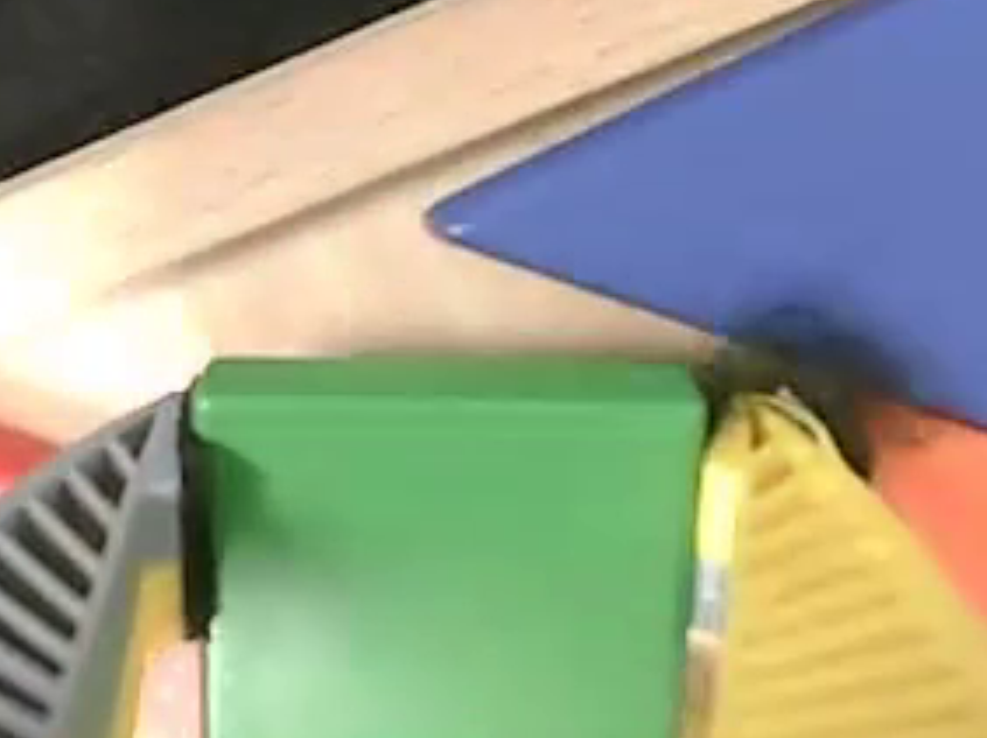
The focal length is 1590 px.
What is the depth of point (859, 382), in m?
0.122
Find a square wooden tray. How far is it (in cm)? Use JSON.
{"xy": [246, 222], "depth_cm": 12.3}
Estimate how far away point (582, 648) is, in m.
0.117
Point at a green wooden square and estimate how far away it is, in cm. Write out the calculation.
Pixel: (456, 536)
Edges: (218, 596), (687, 596)
Size in the image = 687 - 218 = 469 px
True size: about 3.4 cm
Depth = focal length * true size / size in the image = 1590 * 3.4 / 469 = 11.5 cm
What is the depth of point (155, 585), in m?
0.109
